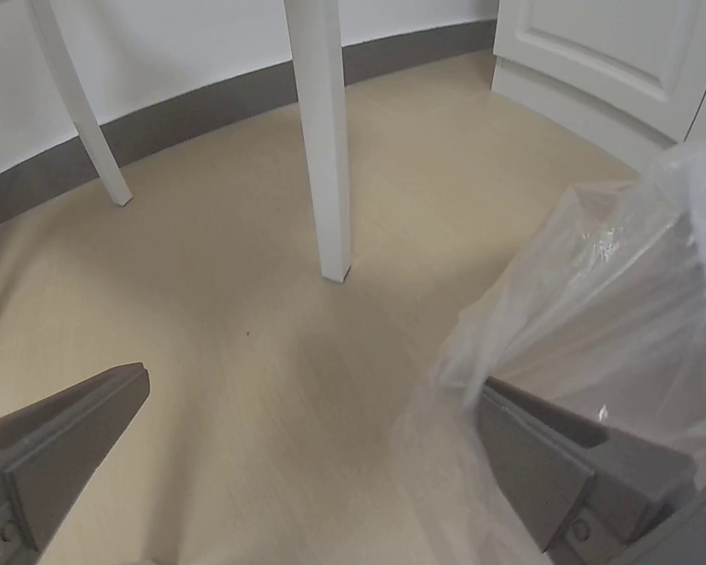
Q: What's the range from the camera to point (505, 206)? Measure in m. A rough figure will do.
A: 0.42 m.
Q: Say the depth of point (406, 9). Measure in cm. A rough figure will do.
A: The depth is 57 cm.
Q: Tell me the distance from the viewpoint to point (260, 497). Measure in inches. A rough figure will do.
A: The depth is 9 in.
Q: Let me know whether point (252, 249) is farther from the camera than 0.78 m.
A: no
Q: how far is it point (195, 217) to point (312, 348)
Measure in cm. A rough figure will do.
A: Estimated: 26 cm.
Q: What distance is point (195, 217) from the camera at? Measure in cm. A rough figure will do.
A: Its depth is about 41 cm.
